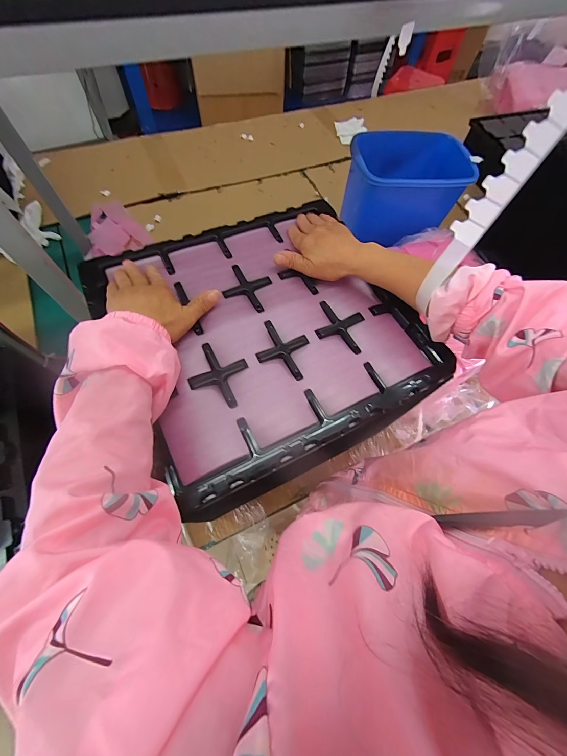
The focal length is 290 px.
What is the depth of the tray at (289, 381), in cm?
36.0
